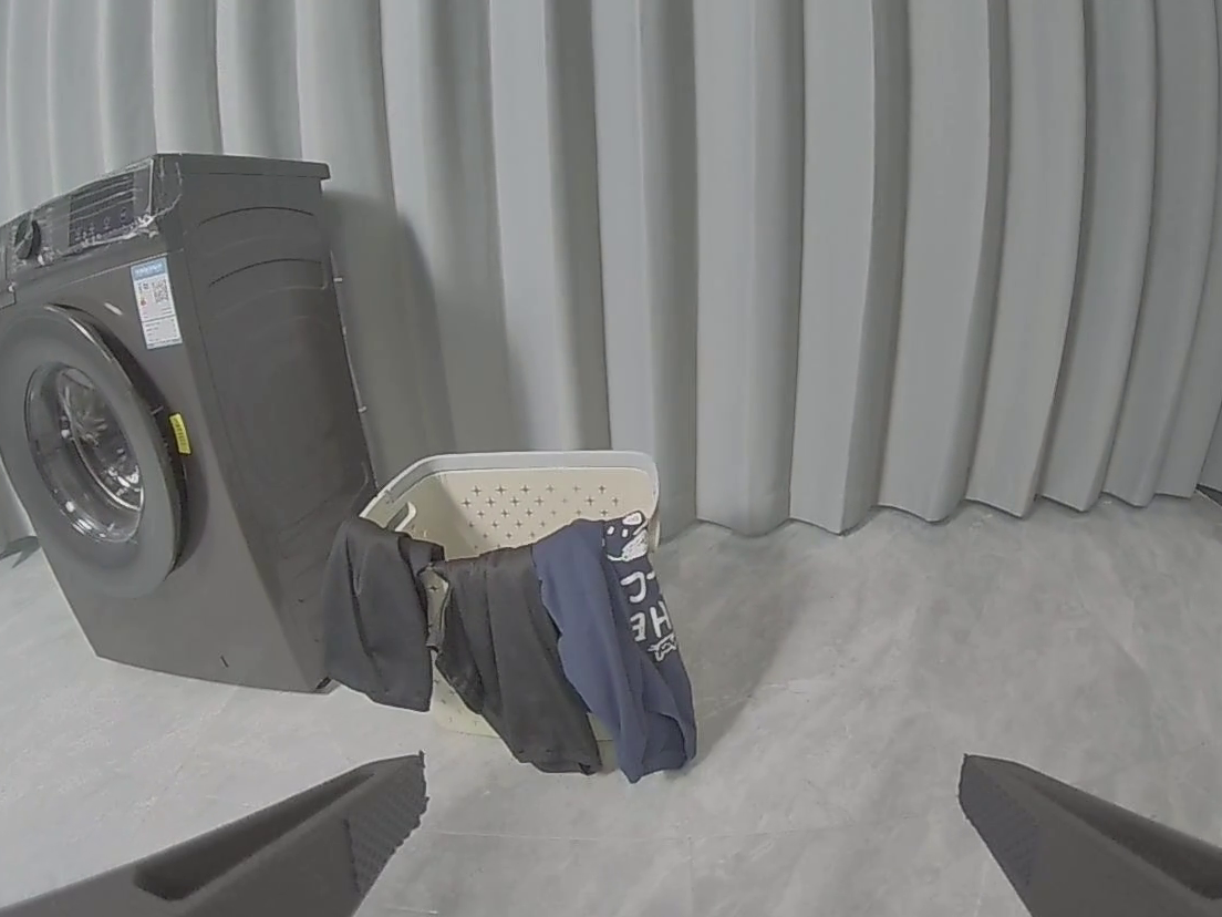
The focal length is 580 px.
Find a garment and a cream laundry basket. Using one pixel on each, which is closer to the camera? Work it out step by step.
Garment: pixel (601, 589), depth ≈ 58.9 cm
Cream laundry basket: pixel (490, 501), depth ≈ 87.2 cm
Compare the depths: 58.9 < 87.2
Closer to the camera: garment
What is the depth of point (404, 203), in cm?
100.1
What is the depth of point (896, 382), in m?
1.212
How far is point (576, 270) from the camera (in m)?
1.038
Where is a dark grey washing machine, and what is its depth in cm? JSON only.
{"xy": [157, 341], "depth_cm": 56.8}
